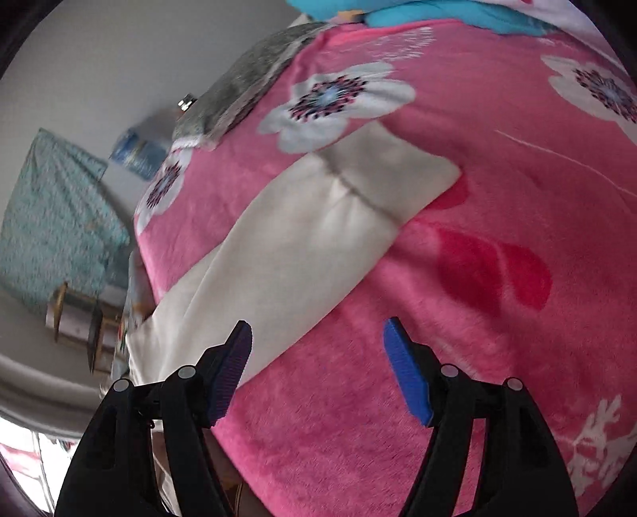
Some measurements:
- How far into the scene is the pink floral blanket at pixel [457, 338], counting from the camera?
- Roughly 0.114 metres.
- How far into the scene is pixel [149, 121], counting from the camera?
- Roughly 1.208 metres.
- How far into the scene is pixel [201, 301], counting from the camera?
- Roughly 0.219 metres.
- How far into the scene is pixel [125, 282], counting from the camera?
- Roughly 1.391 metres.
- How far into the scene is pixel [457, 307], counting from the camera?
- Roughly 0.121 metres.
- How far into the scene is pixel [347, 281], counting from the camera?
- Roughly 0.163 metres.
